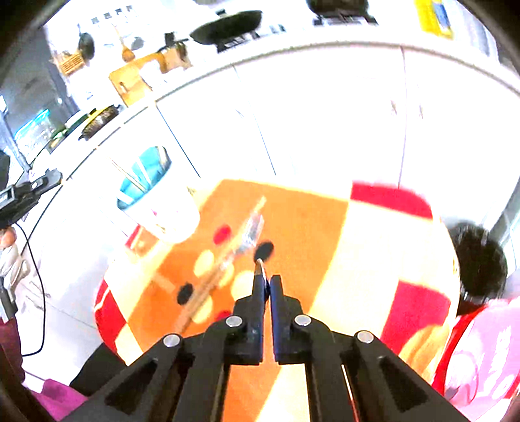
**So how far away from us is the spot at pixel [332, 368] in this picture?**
about 5.2 cm

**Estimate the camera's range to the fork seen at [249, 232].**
about 28.7 cm

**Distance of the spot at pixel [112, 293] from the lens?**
about 31.4 cm

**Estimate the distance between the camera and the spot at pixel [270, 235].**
about 27.8 cm

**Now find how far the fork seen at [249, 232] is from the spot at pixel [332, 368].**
about 24.3 cm

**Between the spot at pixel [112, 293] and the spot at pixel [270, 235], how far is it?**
about 34.4 cm

